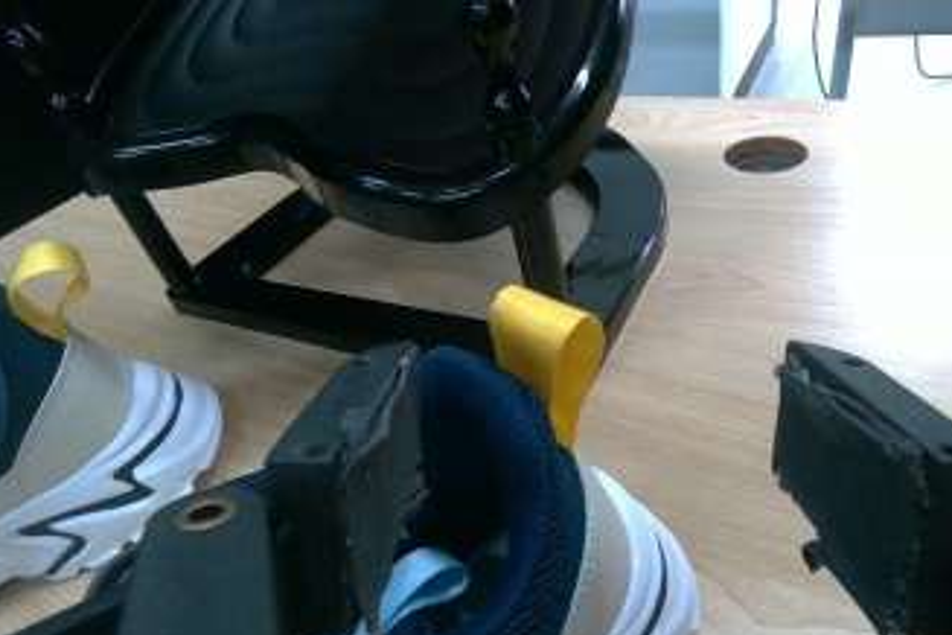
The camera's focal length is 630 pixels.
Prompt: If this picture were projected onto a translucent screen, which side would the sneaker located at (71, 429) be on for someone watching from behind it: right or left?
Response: right

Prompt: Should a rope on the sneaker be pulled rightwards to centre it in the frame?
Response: yes

